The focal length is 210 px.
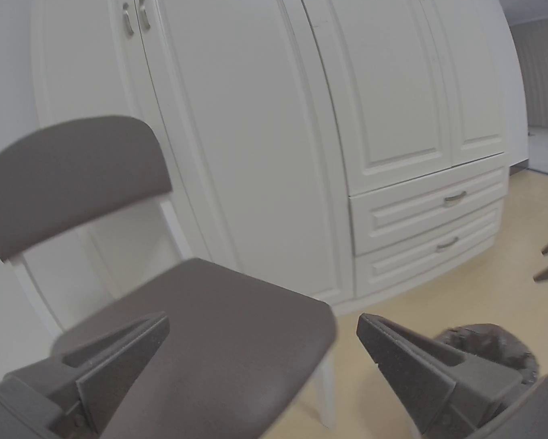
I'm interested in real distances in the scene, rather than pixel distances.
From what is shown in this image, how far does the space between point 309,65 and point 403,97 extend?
10.74 inches

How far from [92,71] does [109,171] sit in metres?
0.322

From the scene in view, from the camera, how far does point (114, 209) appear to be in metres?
0.341

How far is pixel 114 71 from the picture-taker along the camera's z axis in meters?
0.355

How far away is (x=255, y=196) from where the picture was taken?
0.511 metres

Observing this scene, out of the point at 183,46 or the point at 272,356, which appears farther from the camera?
the point at 183,46

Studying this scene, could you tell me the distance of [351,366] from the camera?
0.523m

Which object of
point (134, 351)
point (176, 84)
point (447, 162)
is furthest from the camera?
point (447, 162)

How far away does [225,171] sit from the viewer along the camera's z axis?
0.481 meters

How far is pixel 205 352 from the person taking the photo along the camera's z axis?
0.676ft

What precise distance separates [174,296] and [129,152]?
0.298 m

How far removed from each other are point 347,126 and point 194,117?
36.6 cm

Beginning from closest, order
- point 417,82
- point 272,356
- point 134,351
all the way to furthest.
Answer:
1. point 134,351
2. point 272,356
3. point 417,82

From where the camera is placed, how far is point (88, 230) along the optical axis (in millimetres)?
483

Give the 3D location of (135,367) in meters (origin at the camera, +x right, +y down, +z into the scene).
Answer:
(-0.053, 0.058, 0.060)

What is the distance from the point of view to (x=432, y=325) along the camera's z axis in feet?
1.794

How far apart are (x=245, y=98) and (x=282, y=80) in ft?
0.313

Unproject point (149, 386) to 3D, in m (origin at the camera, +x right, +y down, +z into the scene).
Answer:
(-0.131, 0.182, 0.164)

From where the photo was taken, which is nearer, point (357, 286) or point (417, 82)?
point (417, 82)

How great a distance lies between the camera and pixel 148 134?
1.262ft

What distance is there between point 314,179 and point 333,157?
7.2 cm

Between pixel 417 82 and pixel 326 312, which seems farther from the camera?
pixel 417 82

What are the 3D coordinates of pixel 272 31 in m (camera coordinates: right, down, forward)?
(0.004, -0.432, 0.377)
